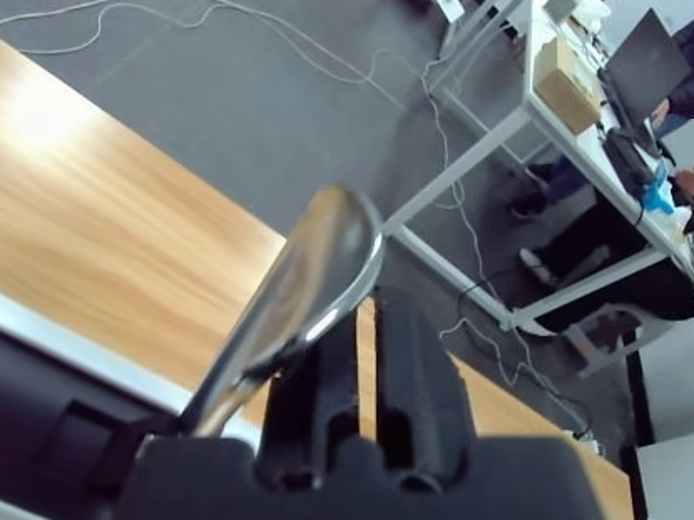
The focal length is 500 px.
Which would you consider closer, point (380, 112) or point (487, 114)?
point (380, 112)

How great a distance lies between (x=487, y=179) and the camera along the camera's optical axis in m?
2.74

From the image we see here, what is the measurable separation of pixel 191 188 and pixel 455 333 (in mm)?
1505

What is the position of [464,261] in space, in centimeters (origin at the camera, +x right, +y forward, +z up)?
(51.6, 219.5, -0.9)

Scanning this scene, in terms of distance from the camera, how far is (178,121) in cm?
164.1

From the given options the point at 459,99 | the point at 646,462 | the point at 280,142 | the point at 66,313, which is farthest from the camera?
the point at 459,99

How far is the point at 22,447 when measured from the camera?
0.16 metres

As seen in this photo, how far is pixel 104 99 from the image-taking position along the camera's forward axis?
1.51 metres

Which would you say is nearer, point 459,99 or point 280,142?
point 280,142

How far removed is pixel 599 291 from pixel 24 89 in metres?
2.13

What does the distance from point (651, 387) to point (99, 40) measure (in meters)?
2.81

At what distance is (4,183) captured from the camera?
0.42 m

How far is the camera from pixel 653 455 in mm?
2072

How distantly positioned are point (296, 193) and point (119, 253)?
1.37 m

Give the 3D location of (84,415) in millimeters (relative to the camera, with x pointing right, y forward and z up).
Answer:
(-97, 180, -57)

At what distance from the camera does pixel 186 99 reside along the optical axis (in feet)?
5.62

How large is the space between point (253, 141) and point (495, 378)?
1.26 m

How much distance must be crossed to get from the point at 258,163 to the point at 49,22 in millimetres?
699

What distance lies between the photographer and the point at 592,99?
149.7cm

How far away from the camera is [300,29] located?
2.37m

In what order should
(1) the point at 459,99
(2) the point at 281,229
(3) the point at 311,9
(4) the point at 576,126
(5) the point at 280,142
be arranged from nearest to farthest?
(4) the point at 576,126 < (2) the point at 281,229 < (5) the point at 280,142 < (3) the point at 311,9 < (1) the point at 459,99

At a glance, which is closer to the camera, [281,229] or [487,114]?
[281,229]

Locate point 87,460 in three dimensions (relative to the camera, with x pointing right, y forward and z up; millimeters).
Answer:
(-92, 169, -71)
